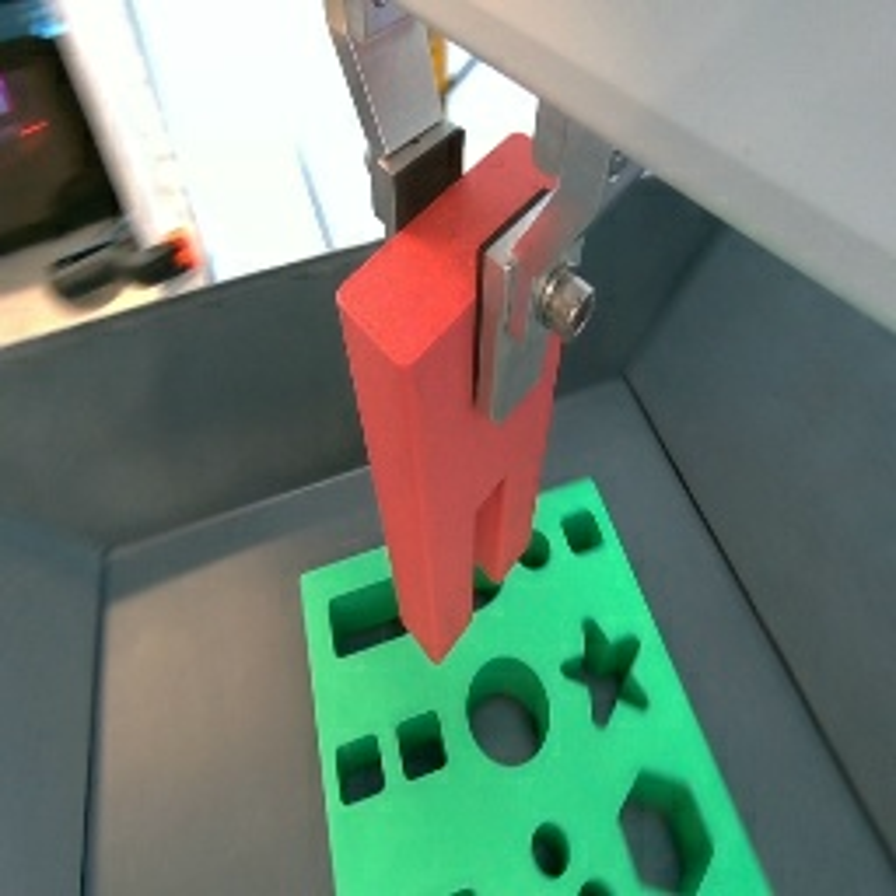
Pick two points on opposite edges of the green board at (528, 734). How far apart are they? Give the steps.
Real size ≈ 23.0 cm
Edges: (326, 803), (681, 683)
Size in the image = √((681 − 326)² + (803 − 683)²) = 375 px
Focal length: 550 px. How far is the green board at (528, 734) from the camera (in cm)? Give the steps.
Distance = focal length × real size / size in the image = 550 × 23.0 / 375 = 33.7 cm
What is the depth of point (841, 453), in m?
0.397
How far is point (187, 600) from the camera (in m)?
0.439
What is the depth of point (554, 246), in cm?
12.0
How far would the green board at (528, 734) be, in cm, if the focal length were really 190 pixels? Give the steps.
Distance = focal length × real size / size in the image = 190 × 23.0 / 375 = 11.7 cm
